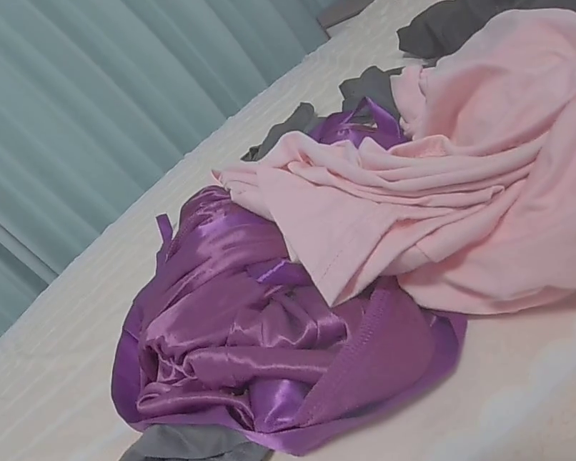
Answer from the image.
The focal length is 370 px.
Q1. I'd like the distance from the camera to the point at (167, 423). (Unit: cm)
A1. About 16.7 cm from the camera.

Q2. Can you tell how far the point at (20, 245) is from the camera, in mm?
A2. The camera is 1066 mm from the point at (20, 245).

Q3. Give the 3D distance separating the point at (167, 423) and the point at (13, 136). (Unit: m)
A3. My estimate is 1.243 m.

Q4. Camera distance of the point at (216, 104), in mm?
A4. It's 1328 mm away.

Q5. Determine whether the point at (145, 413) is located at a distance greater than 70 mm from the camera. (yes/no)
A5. Yes

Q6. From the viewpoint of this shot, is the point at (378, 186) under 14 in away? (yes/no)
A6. Yes

